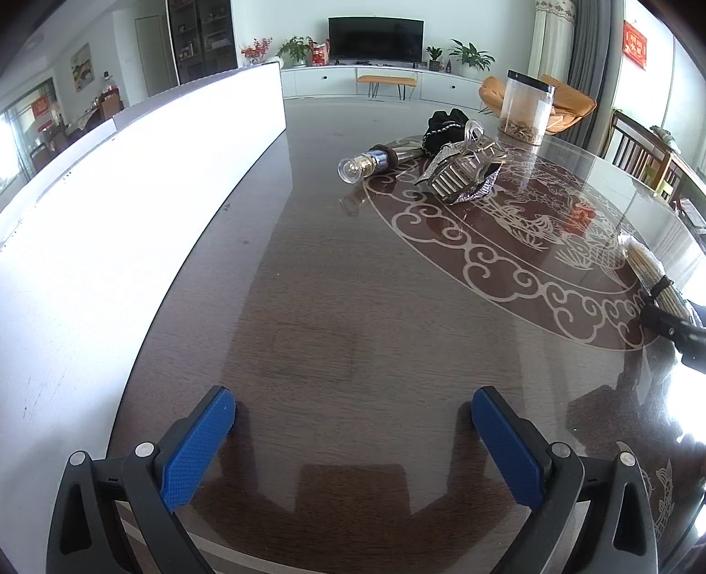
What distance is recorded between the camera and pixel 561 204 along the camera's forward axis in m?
0.237

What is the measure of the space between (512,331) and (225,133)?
264mm

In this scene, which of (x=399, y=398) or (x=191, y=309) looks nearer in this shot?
(x=399, y=398)

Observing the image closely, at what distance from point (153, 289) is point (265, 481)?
0.130 metres

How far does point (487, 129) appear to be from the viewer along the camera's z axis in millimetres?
384

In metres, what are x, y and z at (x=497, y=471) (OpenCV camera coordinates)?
(0.064, 0.079, 0.092)

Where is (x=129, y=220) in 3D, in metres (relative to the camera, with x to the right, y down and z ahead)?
(-0.124, -0.040, 0.118)

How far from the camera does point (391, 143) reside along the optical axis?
0.303 metres

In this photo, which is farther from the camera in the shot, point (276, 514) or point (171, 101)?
point (171, 101)

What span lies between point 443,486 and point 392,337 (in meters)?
0.075

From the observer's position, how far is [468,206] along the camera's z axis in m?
0.215

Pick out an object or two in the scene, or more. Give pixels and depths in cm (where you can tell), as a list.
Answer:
- small glass bottle (363, 165)
- white box (129, 220): 11.8 cm
- black scrunchie (443, 124): 26.5 cm

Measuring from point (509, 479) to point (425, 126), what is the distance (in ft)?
1.391

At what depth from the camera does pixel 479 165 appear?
194 millimetres

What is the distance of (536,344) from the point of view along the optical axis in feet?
0.434

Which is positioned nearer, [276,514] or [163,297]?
[276,514]

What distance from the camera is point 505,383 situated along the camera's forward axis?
0.119m

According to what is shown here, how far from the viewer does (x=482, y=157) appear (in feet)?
0.634
